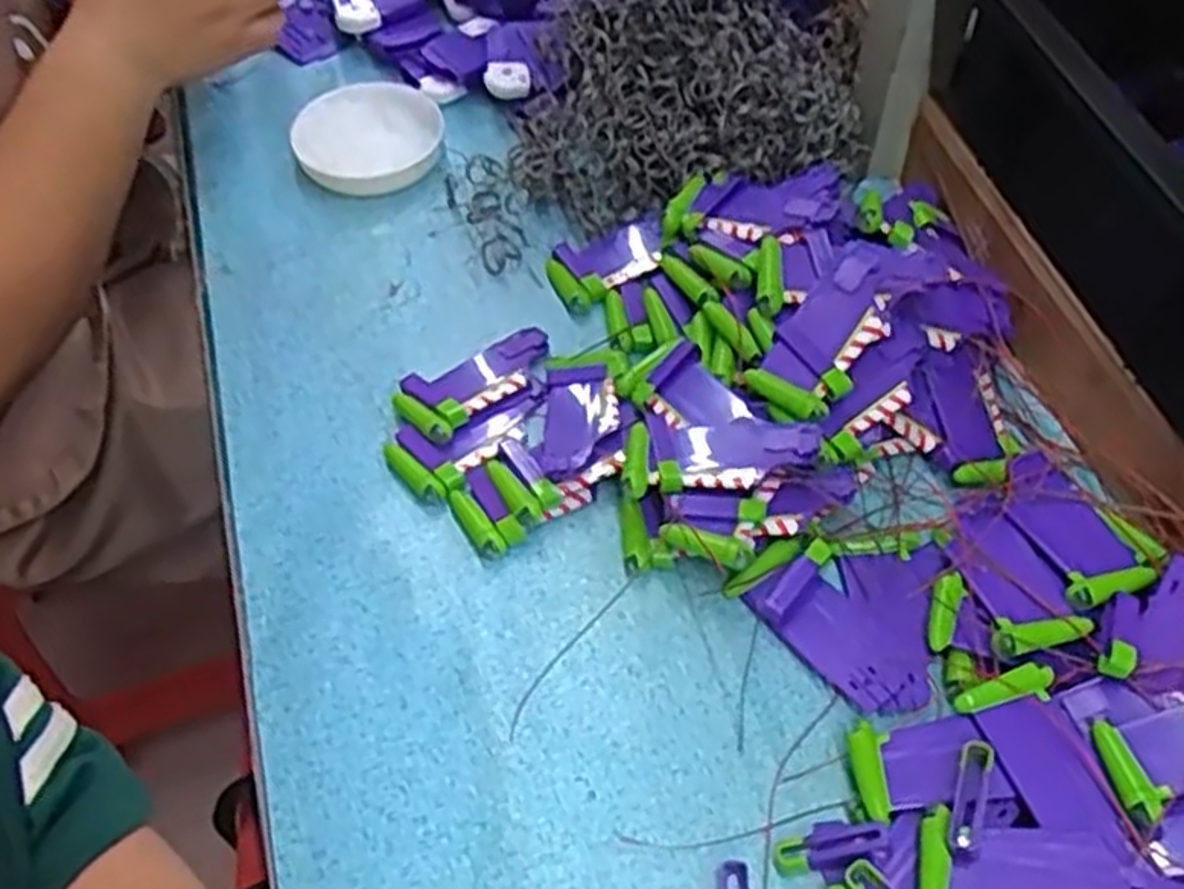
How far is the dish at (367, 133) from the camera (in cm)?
63.5
